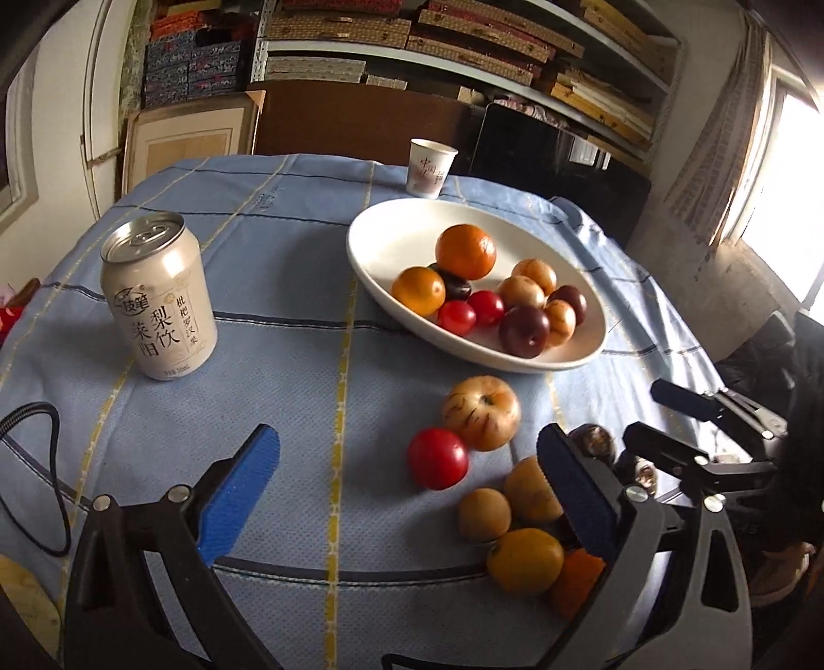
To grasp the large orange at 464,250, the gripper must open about 4.7 centimeters.
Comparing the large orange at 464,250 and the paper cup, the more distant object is the paper cup.
